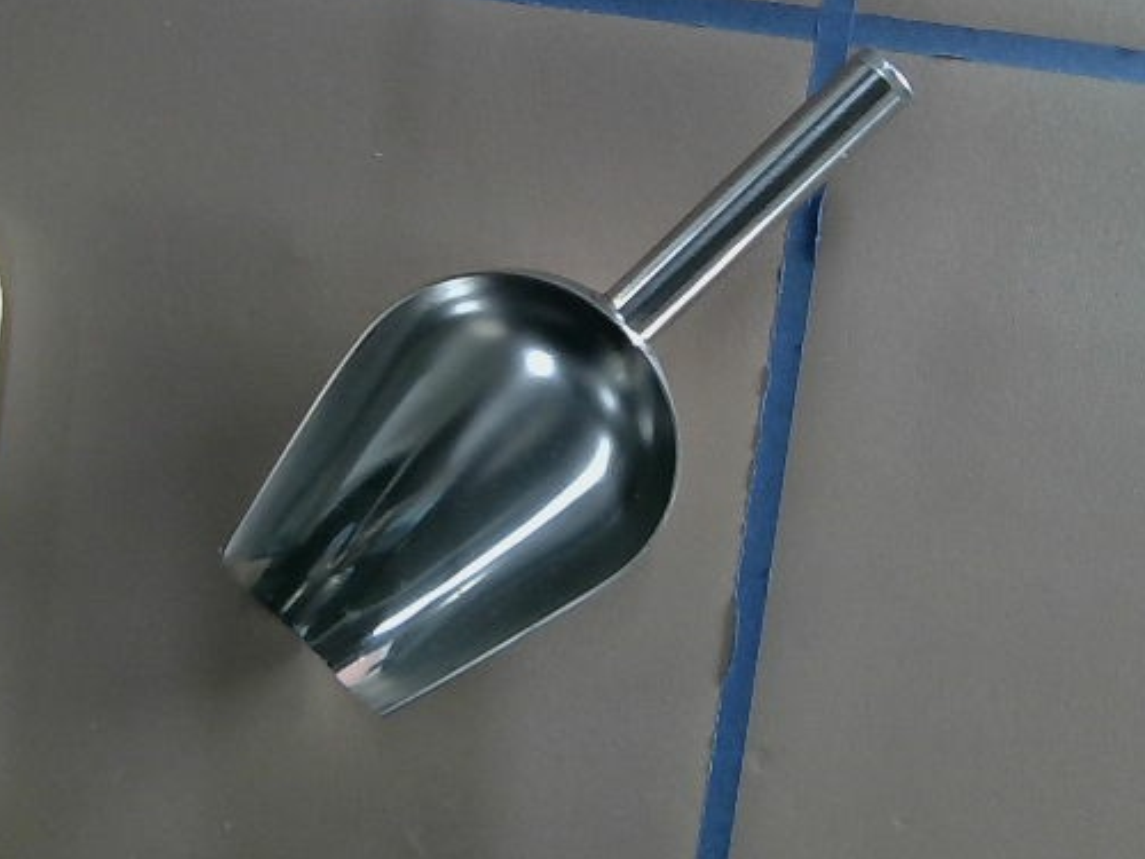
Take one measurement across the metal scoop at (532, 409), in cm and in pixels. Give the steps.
True span ≈ 23.4 cm
Edges: (305, 637), (882, 61)
Apparent span = √((882 - 305)² + (637 - 61)²) = 815 px
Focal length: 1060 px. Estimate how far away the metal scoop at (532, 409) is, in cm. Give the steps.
Distance = focal length × true span / apparent span = 1060 × 23.4 / 815 = 30.4 cm
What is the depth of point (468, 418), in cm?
29.9
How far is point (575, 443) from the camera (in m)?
0.300
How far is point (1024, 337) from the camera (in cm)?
32.7
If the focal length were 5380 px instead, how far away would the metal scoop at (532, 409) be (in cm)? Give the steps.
Distance = focal length × true span / apparent span = 5380 × 23.4 / 815 = 154.5 cm
